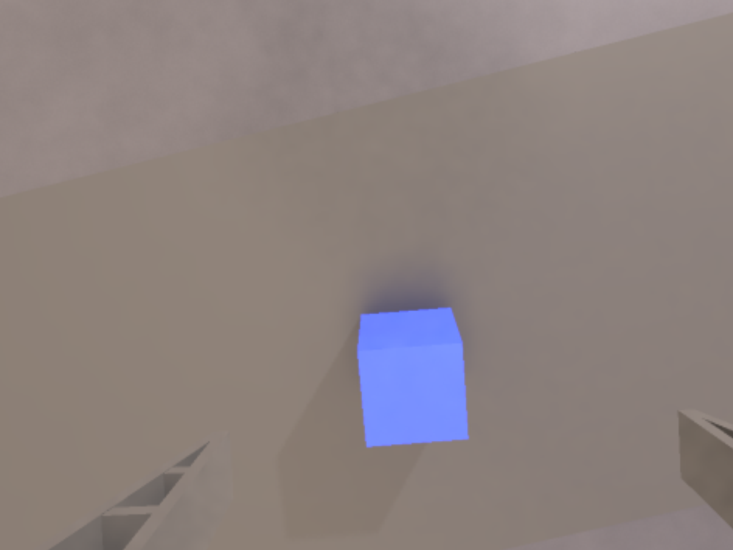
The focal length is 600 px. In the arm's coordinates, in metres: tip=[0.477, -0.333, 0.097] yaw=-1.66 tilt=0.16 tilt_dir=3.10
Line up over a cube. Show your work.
Cube: pixel (412, 378)
Spot straight below the gripper: (411, 243)
Error right in the picture ~ -0.004 m
Error up in the picture ~ -0.052 m
Picture right, in the arm's axes = (cos(yaw), sin(yaw)) = (cos(-1.66), sin(-1.66)) = (-0.089, -0.996)
Picture up, in the arm's axes = (-sin(yaw), cos(yaw)) = (0.996, -0.089)
Move = error right * picture right + error up * picture up = -0.004 * (-0.089, -0.996) + (-0.052) * (0.996, -0.089) = (-0.051, 0.009) m
Target = tip + move = (0.477, -0.333) + (-0.051, 0.009) = (0.426, -0.324) m
Distance to move = sqrt((-0.051)**2 + 0.009**2) = 0.052 m
Lined up before the move (within 0.02 m)? 0.052 >= 0.02, so no
